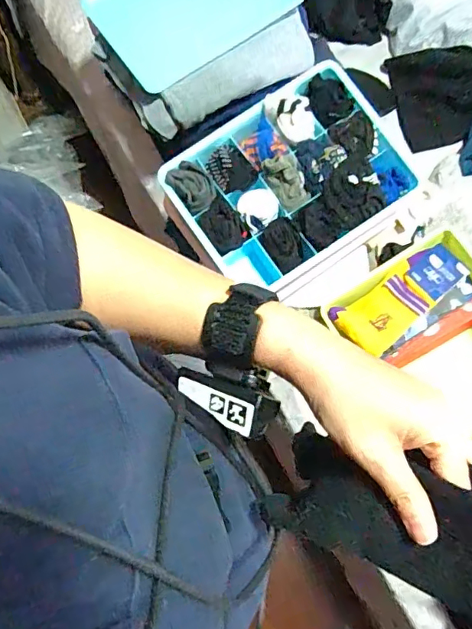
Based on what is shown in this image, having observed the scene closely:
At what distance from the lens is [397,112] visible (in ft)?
3.393

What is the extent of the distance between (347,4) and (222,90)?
0.403 meters

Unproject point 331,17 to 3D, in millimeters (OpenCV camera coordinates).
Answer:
(194, -596, 1054)

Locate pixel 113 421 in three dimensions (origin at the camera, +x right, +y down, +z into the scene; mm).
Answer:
(-58, 51, 233)

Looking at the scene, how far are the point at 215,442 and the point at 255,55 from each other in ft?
2.304

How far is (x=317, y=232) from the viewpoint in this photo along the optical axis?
0.700m

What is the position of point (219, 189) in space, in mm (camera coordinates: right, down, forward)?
(-22, -172, 711)

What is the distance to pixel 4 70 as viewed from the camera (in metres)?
1.501

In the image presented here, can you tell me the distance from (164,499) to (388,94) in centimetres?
101.8

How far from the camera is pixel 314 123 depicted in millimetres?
730

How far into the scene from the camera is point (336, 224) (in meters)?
0.696

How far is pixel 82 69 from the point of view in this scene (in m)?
1.094

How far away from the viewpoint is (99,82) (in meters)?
1.095

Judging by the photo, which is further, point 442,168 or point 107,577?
point 442,168

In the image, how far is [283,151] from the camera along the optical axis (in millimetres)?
713

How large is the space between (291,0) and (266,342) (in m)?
0.761

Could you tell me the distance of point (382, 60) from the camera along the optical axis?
1040 mm

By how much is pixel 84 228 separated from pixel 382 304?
547 mm

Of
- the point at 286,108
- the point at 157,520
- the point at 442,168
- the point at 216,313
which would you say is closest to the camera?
the point at 157,520

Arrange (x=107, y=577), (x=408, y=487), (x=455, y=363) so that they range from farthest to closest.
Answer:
(x=455, y=363) > (x=408, y=487) > (x=107, y=577)

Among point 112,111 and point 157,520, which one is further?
point 112,111

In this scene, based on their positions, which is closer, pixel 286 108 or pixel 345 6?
pixel 286 108

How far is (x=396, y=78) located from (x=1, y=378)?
1.052 m
